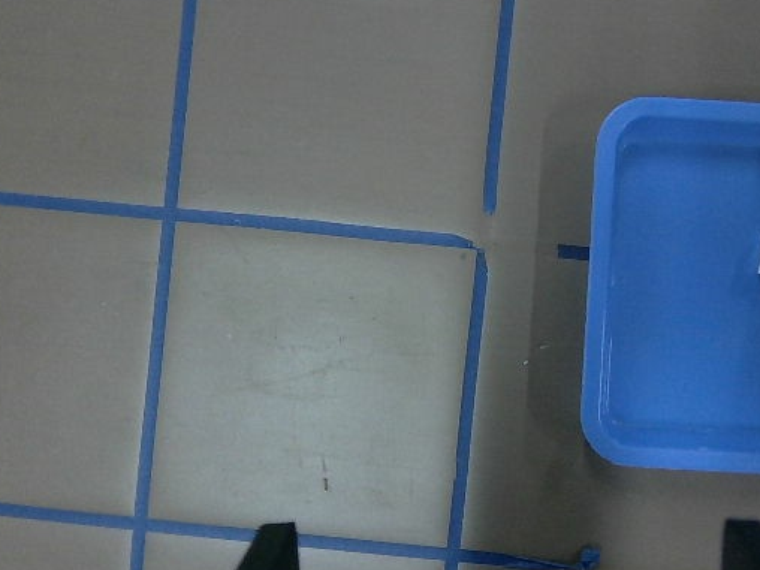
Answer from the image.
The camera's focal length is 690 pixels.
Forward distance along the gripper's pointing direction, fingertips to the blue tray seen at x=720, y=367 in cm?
Approximately 36.1 centimetres.

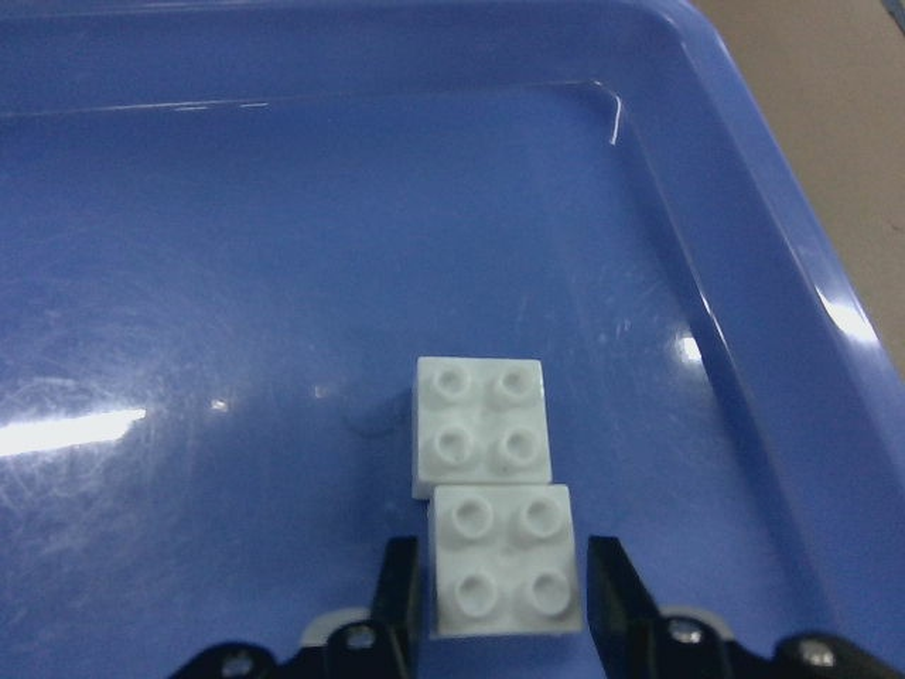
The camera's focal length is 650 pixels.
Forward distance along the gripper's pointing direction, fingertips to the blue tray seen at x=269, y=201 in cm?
Approximately 5.2 centimetres.

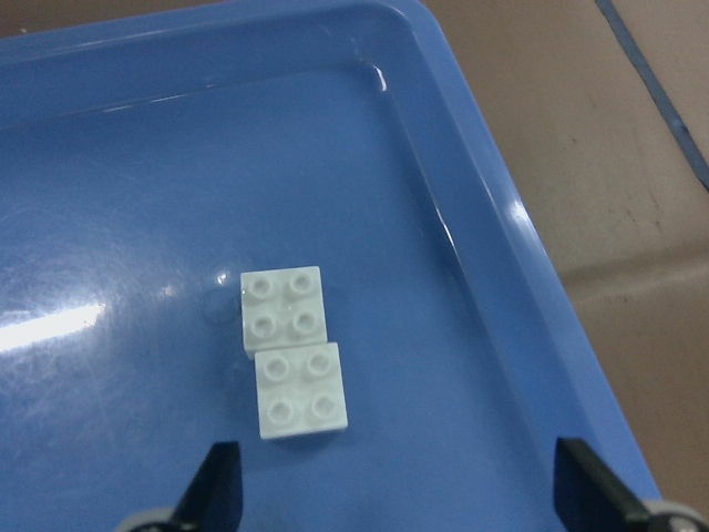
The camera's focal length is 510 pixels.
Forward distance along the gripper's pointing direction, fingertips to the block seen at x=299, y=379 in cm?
Approximately 3.3 centimetres.

